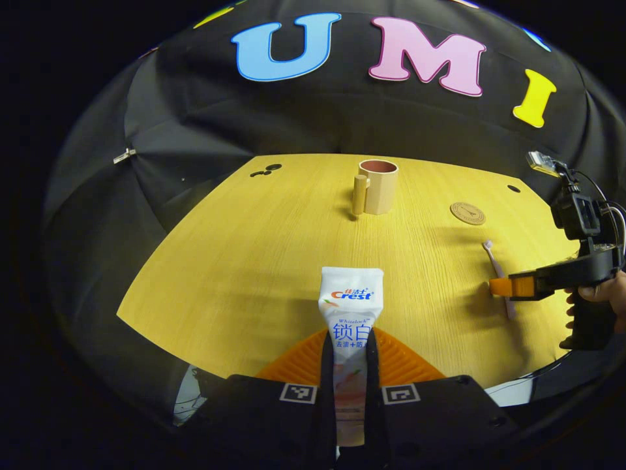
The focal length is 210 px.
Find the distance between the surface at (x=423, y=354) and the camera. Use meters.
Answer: About 0.188 m.
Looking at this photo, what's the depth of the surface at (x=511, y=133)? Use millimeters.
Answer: About 374 mm.
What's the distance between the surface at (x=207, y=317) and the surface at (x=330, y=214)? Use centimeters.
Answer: About 31.0 cm.
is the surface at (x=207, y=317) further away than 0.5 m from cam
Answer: No.
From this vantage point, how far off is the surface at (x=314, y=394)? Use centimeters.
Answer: About 6.0 cm.
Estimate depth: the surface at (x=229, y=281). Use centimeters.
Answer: About 30.9 cm.
